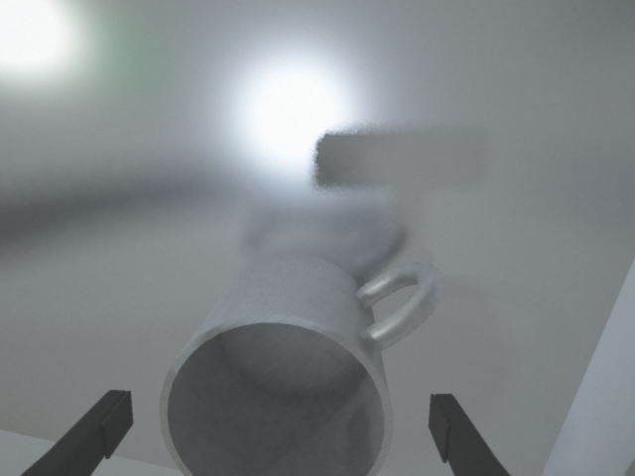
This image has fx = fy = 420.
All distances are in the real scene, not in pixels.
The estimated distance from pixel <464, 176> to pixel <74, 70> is 8 in.
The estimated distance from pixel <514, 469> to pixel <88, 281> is 10 in.
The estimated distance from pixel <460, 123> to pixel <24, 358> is 10 in.
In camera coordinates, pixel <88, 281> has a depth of 9 in.
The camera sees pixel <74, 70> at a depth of 8 in.
